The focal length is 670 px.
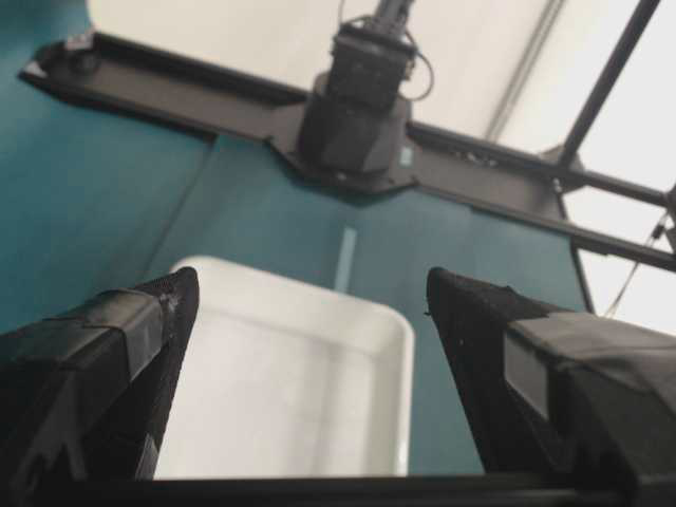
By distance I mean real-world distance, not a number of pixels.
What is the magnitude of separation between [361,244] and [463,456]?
0.846 ft

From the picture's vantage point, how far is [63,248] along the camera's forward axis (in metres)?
0.608

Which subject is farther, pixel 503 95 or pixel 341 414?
pixel 503 95

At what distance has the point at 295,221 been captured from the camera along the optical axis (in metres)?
0.718

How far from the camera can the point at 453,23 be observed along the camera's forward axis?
1.352 m

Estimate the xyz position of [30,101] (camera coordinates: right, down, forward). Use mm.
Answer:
(-342, -171, 776)

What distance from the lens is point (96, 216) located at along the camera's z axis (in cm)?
65.3

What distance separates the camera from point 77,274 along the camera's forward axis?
589 mm

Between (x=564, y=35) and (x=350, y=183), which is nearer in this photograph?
(x=350, y=183)

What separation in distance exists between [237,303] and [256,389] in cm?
8.8

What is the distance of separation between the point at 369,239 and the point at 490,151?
1.011 ft

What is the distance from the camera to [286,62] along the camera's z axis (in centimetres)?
146.1

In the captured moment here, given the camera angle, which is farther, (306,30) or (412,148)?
(306,30)

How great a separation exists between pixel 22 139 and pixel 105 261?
209 millimetres

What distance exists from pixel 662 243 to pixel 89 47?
2.655 feet

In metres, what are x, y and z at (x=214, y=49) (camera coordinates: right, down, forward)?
(-0.241, -0.437, 1.464)

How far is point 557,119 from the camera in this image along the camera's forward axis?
1.427 metres

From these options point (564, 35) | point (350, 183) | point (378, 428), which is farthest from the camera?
point (564, 35)

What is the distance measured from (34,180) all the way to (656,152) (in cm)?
130.5

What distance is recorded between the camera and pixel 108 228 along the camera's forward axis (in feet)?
2.109

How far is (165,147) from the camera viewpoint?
30.37 inches

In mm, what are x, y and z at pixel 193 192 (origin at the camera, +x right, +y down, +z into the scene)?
(-139, -60, 711)

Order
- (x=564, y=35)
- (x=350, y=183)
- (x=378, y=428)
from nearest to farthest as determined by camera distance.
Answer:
(x=378, y=428) < (x=350, y=183) < (x=564, y=35)
